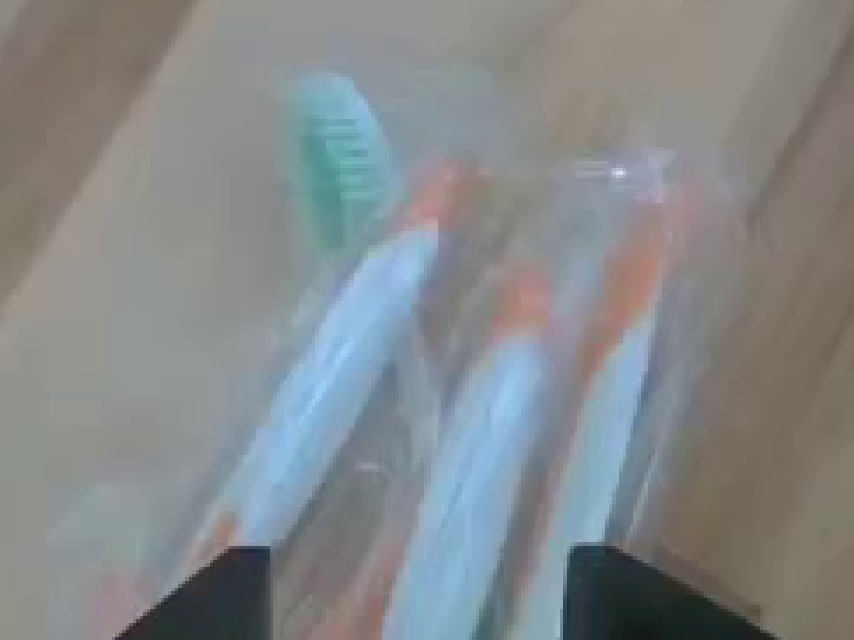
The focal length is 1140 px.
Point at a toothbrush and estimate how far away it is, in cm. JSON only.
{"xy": [439, 599], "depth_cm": 16.8}
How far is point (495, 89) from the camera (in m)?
0.19
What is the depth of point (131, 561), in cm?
18.5
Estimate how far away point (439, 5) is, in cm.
19.3
